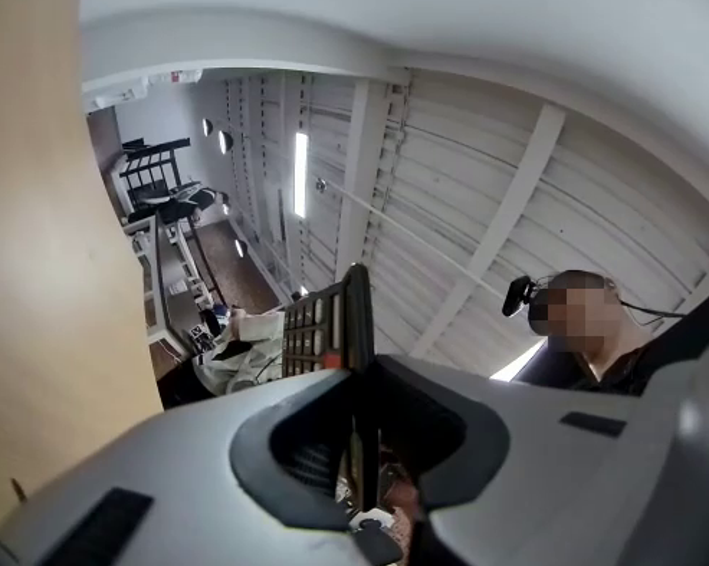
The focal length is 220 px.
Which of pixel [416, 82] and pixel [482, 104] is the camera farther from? Pixel [416, 82] is deeper.
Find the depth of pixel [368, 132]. It's about 193 centimetres away.
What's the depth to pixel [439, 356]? The camera is 310 centimetres from pixel [439, 356].
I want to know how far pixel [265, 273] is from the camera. Around 520 centimetres.
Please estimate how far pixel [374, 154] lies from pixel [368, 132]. About 29 centimetres, straight-line.
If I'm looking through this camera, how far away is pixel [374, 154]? It's 218 centimetres away.
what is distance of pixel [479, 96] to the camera Around 120 centimetres.
